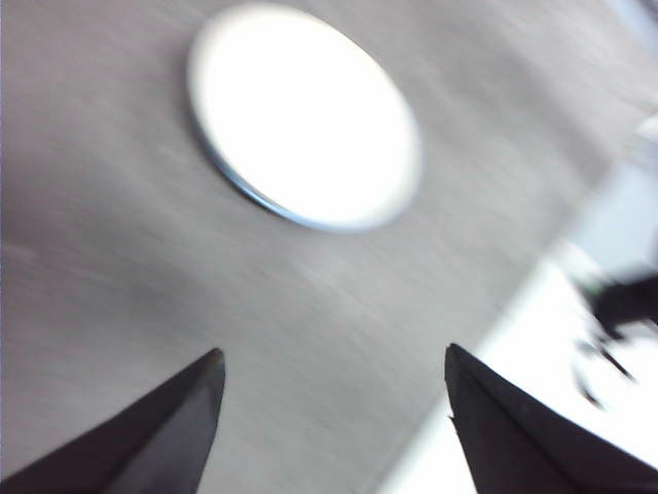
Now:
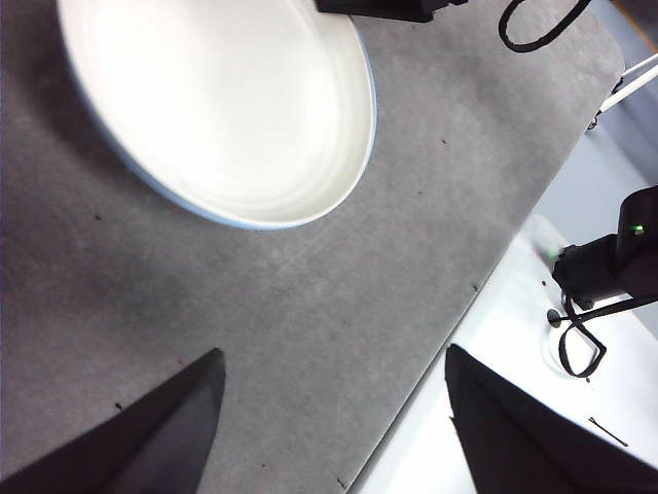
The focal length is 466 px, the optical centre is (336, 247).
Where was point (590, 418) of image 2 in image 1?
hidden
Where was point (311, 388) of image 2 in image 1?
[332, 401]
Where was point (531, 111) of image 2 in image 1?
[568, 136]
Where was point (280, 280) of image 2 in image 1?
[308, 294]
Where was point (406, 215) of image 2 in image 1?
[435, 236]
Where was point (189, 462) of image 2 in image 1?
on the gripper
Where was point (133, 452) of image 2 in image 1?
on the gripper
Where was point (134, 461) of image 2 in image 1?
on the gripper
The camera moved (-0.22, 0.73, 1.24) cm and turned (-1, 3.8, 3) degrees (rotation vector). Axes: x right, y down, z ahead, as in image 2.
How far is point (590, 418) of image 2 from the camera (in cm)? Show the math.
Match in image 1: hidden, so can't triangulate
Depth ≈ 46.4 cm
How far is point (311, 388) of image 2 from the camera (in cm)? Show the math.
Match in image 1: (332, 401)
Lens distortion: small
Corrected for the turn = (332, 401) rotated by (1, -3.8, -3) degrees = (309, 393)
Disparity in y = 393 - 388 = 5 px, too small to triangulate
Depth ≈ 34.3 cm
